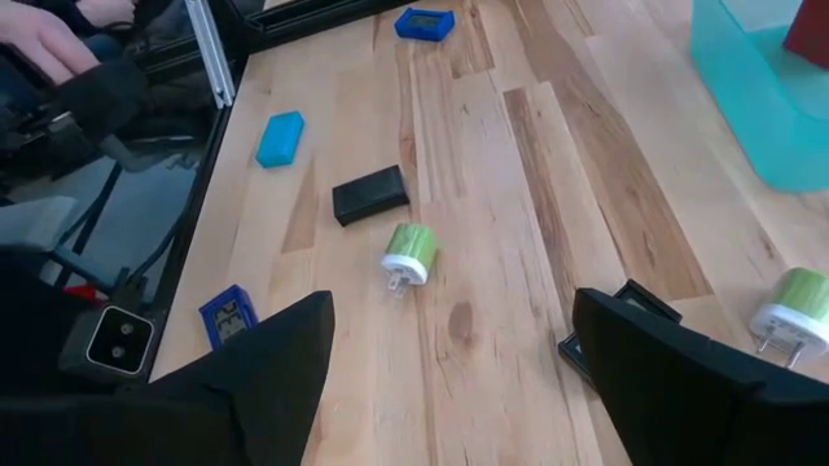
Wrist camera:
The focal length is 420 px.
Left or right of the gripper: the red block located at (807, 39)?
For alignment with the red block located at (807, 39), the direction of travel is right.
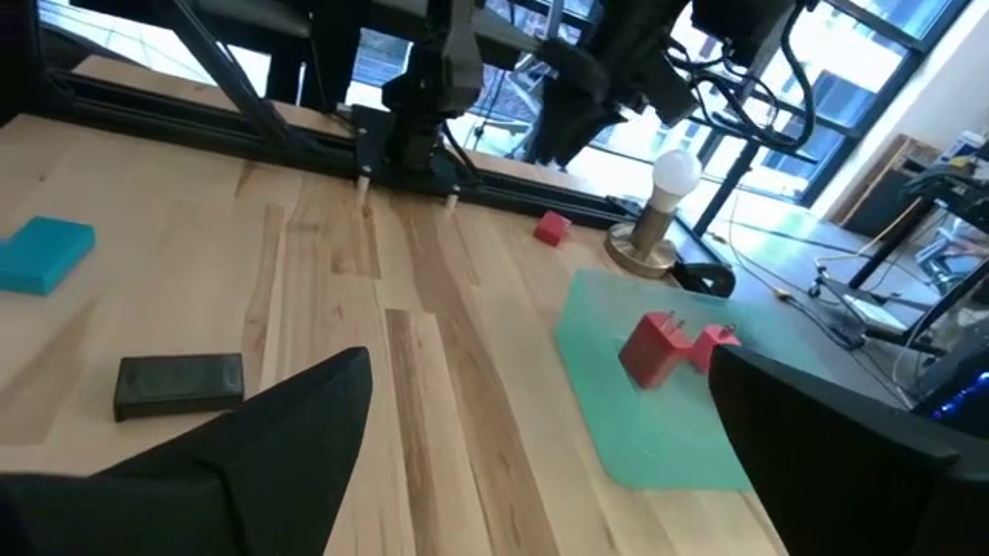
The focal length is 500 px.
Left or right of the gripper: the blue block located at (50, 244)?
For alignment with the blue block located at (50, 244), the direction of travel is left.
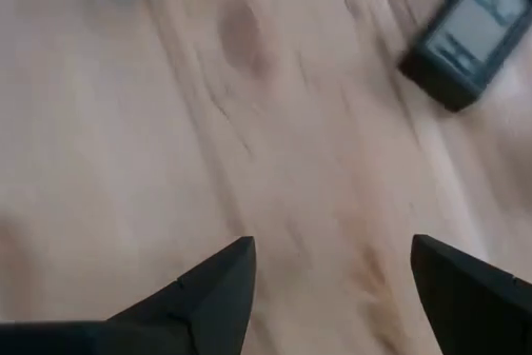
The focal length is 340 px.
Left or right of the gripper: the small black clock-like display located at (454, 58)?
For alignment with the small black clock-like display located at (454, 58), the direction of travel is right.
